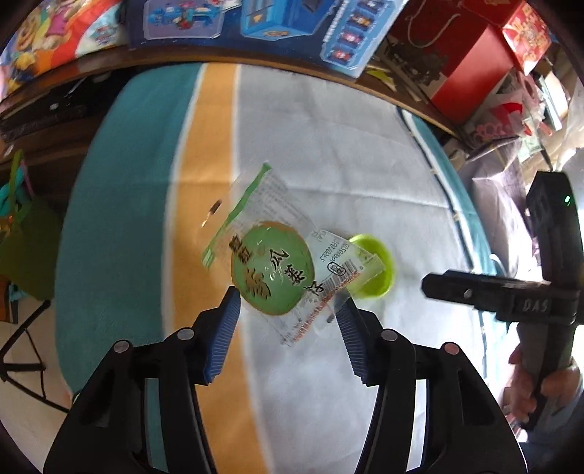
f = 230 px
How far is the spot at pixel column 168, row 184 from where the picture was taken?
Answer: 16.5 centimeters
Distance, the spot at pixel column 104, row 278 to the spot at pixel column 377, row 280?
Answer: 22.1 centimeters
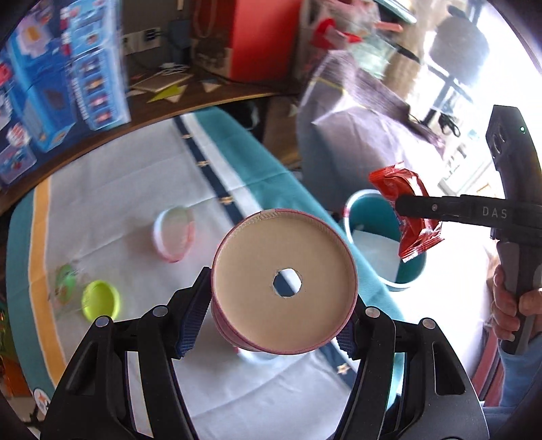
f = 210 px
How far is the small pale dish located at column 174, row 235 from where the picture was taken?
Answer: 24.4 centimeters
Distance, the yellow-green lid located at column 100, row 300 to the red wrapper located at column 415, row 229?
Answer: 35.0 centimeters
